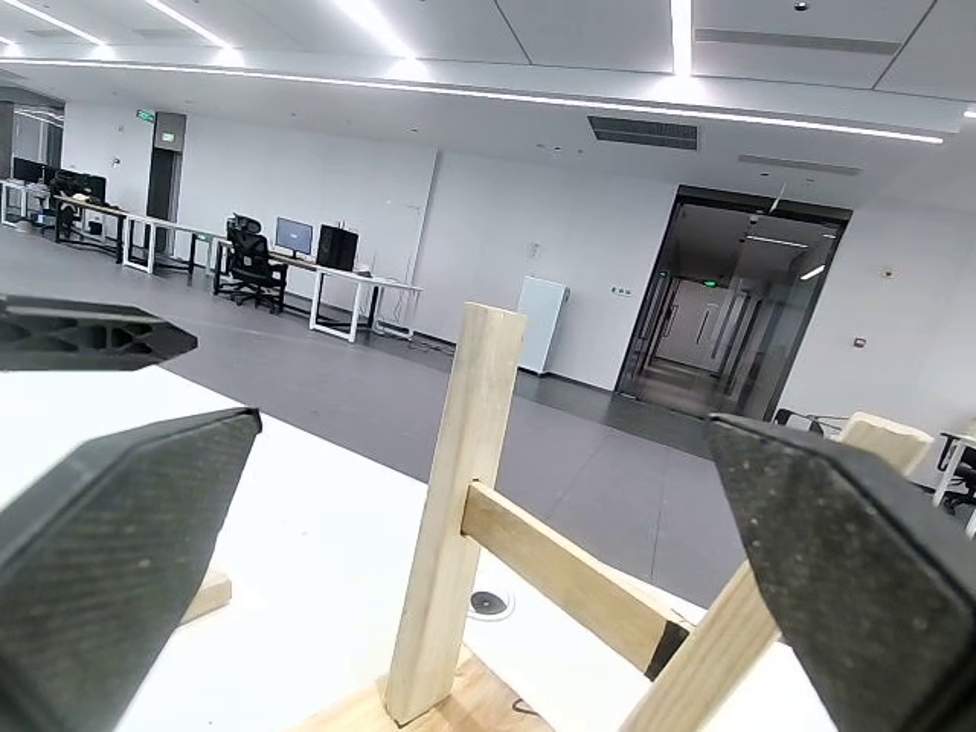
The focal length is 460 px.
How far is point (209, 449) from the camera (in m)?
0.07
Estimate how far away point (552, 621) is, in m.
0.37
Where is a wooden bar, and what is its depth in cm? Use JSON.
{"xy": [642, 629], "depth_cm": 18.0}
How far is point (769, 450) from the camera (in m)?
0.07
